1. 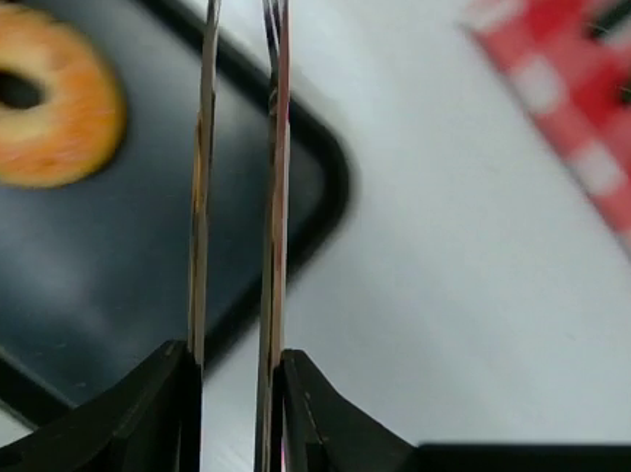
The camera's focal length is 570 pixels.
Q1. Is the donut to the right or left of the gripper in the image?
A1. left

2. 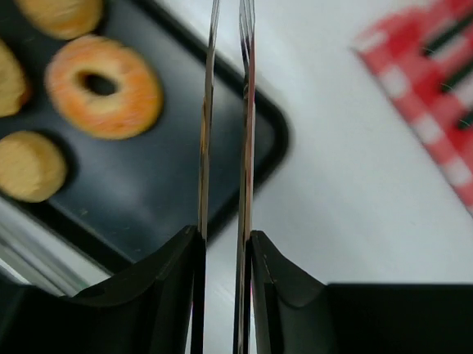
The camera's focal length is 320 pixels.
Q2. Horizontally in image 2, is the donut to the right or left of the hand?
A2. left

